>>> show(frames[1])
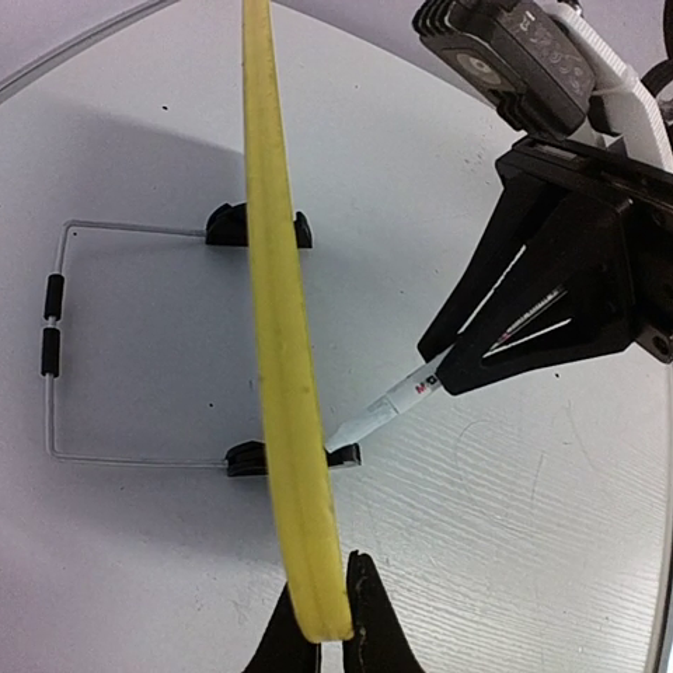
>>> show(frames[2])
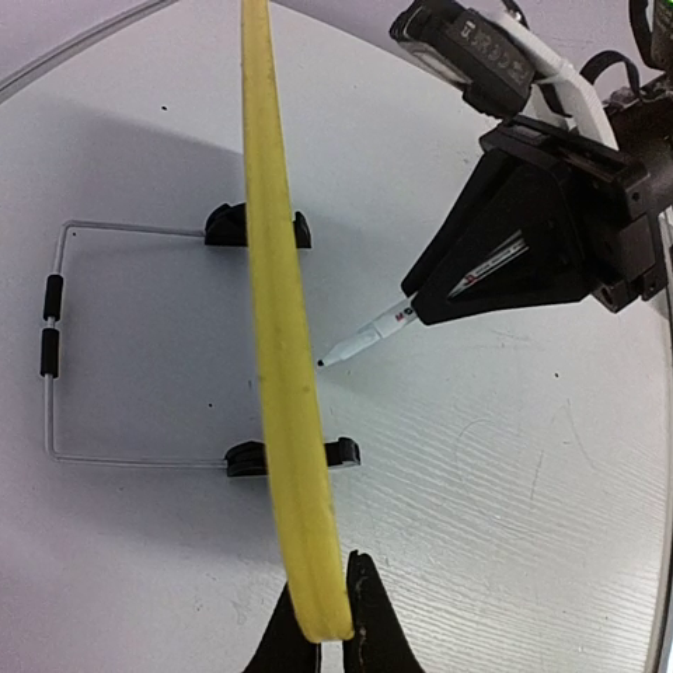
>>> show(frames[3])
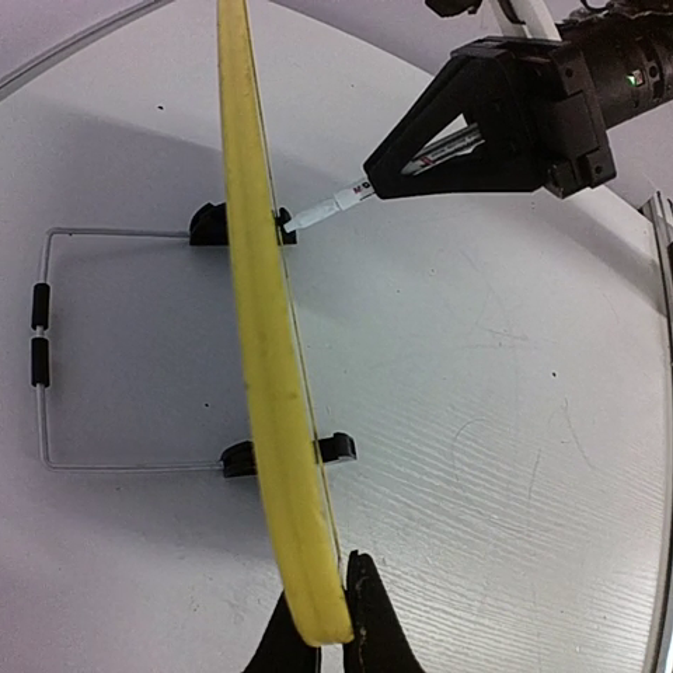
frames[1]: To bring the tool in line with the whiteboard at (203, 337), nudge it left.
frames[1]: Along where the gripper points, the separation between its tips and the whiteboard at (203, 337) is 18.9 cm.
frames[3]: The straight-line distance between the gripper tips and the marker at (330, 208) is 17.4 cm.
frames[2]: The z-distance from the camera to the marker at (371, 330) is 21.5 cm.
